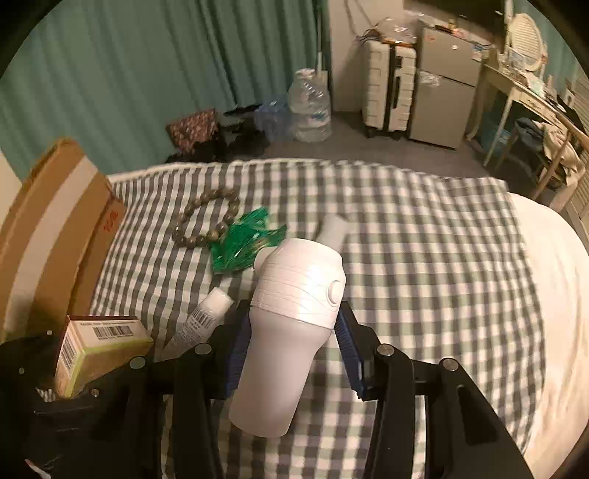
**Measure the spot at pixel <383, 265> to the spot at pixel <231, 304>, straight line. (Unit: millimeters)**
126 millimeters.

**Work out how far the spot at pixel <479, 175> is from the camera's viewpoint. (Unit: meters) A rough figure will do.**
1.04 meters.

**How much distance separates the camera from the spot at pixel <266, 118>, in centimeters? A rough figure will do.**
122 centimeters.

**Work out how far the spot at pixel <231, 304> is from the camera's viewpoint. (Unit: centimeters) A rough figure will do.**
17 centimeters.

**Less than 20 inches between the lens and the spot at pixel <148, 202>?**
Yep.

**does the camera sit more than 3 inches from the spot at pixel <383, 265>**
Yep.

